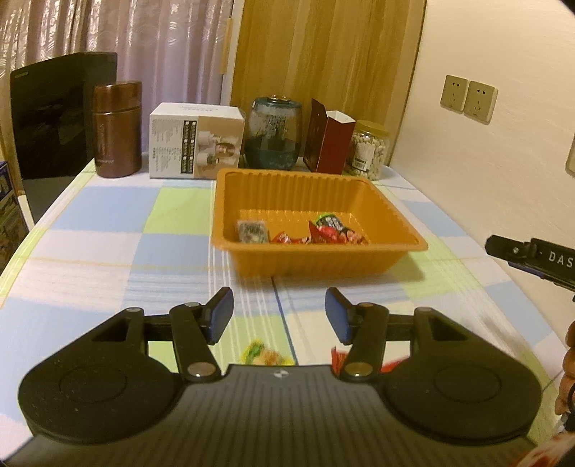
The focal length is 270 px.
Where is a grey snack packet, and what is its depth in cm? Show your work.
Pixel: (252, 231)
Edges: (238, 232), (268, 232)
Apparent size = 268 - 238 = 30 px
Physical size ≈ 4.1 cm
Depth = focal length × physical size / apparent size = 270 × 4.1 / 30 = 36.9 cm
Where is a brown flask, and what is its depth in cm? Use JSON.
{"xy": [117, 130], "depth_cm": 43.1}
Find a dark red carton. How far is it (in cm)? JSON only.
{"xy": [329, 140], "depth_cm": 56.8}
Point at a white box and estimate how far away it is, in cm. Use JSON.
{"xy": [196, 140], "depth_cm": 47.7}
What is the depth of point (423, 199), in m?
0.63
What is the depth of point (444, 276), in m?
0.37
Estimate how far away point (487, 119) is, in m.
0.43
